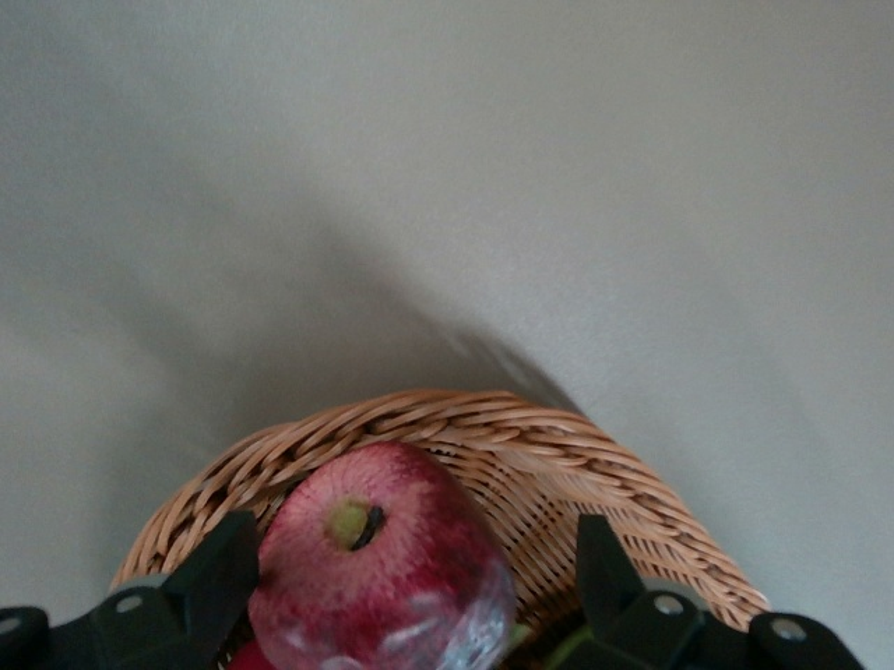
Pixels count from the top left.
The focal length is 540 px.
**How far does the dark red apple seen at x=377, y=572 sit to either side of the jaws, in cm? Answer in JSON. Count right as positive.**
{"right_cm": -0.9}

